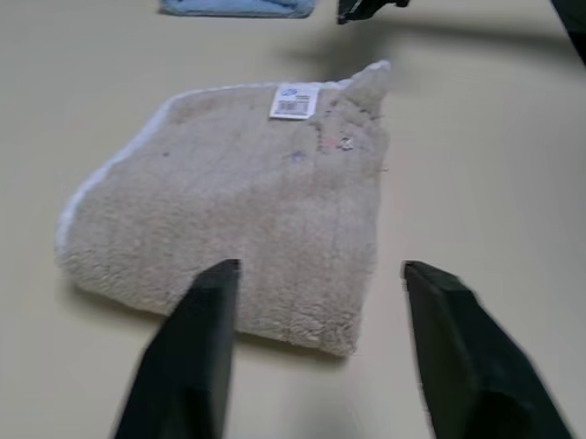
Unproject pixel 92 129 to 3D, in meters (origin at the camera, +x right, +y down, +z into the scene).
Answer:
(-0.154, -0.070, 0.351)

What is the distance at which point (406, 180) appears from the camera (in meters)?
0.310

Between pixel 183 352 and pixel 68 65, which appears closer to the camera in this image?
pixel 183 352

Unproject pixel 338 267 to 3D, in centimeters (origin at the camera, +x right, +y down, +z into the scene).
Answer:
(2.0, 2.1, 20.3)

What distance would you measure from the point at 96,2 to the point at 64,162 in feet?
1.052

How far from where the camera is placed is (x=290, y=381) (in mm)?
206

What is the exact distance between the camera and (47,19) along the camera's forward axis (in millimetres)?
511

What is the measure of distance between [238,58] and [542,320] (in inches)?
13.14

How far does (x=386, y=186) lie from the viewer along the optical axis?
12.00 inches

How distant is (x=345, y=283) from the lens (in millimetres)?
201

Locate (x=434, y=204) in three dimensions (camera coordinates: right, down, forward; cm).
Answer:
(8.8, -0.9, 29.2)

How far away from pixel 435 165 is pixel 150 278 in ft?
0.679

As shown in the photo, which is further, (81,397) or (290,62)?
(290,62)

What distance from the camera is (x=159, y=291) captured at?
21.1 centimetres

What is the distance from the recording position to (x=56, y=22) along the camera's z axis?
502 millimetres

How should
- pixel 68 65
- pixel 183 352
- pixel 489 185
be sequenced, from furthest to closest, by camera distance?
pixel 68 65, pixel 489 185, pixel 183 352

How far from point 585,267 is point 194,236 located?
0.691 feet

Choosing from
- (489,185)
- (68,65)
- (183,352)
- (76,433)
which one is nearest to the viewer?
(183,352)

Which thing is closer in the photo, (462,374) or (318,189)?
(462,374)

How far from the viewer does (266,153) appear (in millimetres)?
247

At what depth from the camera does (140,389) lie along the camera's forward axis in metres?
0.068

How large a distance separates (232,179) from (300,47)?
0.269 m
